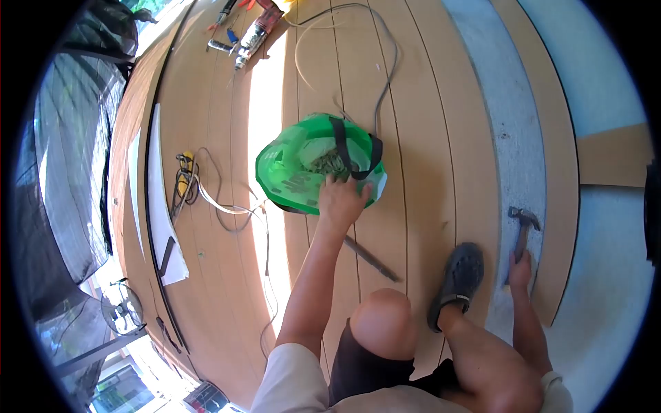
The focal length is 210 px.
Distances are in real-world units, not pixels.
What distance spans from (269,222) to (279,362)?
1.655 ft

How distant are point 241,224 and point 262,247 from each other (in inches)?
4.82

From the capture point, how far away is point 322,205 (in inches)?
17.40

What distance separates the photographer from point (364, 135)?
1.390ft

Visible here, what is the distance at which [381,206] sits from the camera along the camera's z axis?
607mm

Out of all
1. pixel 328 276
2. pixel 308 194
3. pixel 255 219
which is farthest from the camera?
pixel 255 219

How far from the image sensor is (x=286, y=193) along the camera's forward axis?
0.491 meters

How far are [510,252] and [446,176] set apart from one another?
347mm

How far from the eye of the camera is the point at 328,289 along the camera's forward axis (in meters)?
0.387

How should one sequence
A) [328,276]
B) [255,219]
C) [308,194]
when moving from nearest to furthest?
[328,276] → [308,194] → [255,219]

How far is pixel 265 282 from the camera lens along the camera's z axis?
72.0cm

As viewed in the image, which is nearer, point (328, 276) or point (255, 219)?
point (328, 276)

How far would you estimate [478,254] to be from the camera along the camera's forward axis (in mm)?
488

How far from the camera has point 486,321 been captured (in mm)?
551

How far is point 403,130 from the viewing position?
563 mm

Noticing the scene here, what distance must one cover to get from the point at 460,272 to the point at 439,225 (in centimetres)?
15.2

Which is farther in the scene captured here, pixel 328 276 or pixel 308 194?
pixel 308 194

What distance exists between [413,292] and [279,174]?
0.523m

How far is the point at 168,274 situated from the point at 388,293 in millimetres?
1197

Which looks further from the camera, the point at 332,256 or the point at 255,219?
the point at 255,219

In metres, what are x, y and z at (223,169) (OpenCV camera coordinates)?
(-0.445, -0.168, 0.728)

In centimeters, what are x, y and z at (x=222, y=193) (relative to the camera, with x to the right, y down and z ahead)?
(-45.0, -7.4, 73.7)

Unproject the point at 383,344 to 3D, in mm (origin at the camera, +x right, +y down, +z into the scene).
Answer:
(83, 245, 330)
